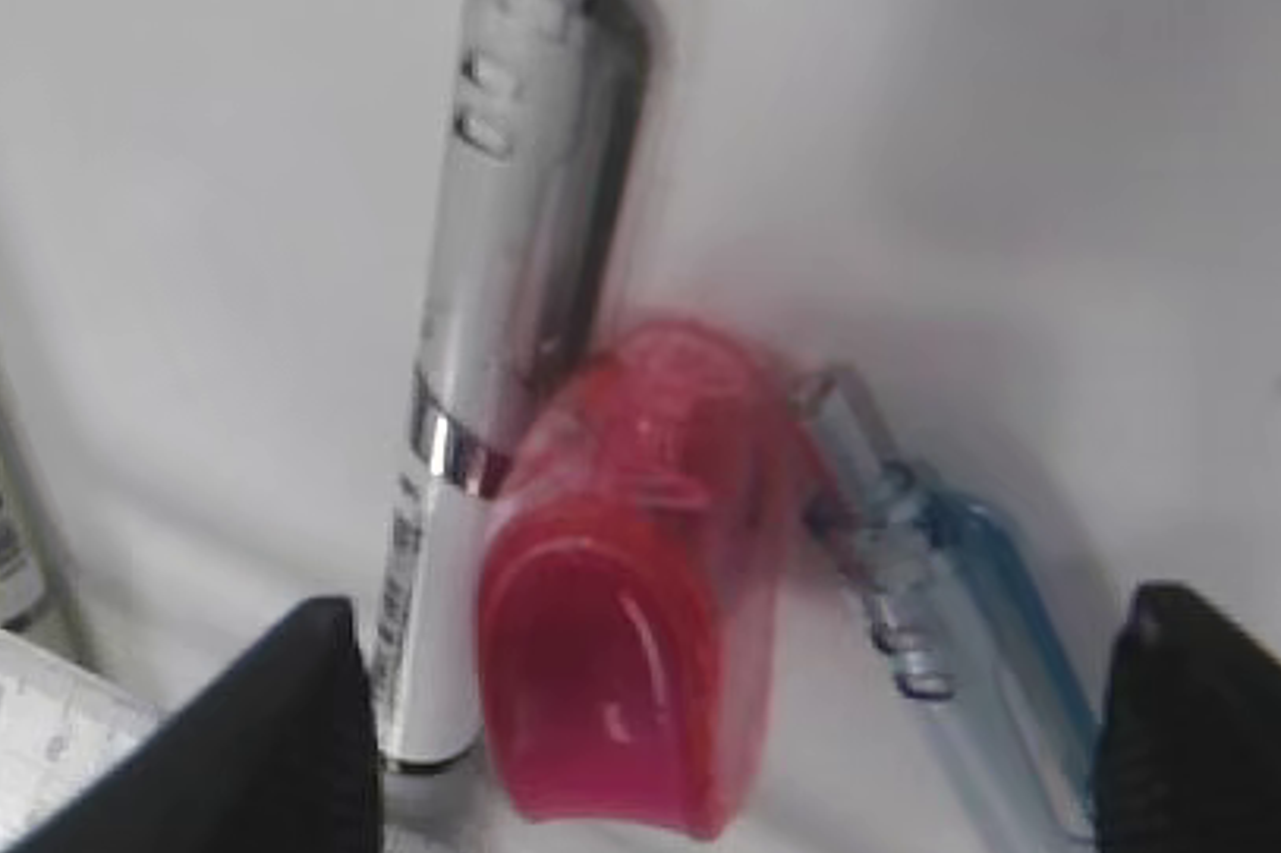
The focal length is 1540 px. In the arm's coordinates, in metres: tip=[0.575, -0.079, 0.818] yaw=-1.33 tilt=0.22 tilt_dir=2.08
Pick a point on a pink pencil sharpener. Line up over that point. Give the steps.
Pink pencil sharpener: pixel (627, 618)
Spot straight below the gripper: (728, 635)
Offset right in the picture ≈ -0.007 m
Offset up in the picture ≈ 0.007 m
Picture right, in the arm's axes = (cos(yaw), sin(yaw)) = (cos(-1.33), sin(-1.33)) = (0.238, -0.971)
Picture up, in the arm's axes = (-sin(yaw), cos(yaw)) = (0.971, 0.238)
Move = offset right × picture right + offset up × picture up = -0.007 × (0.238, -0.971) + 0.007 × (0.971, 0.238) = (0.005, 0.008) m
New position = tip + move = (0.575, -0.079) + (0.005, 0.008) = (0.580, -0.071) m
Length of the move = √(0.005² + 0.008²) = 0.009 m
Lined up to begin with (within 0.02 m)? 0.009 < 0.02, so yes
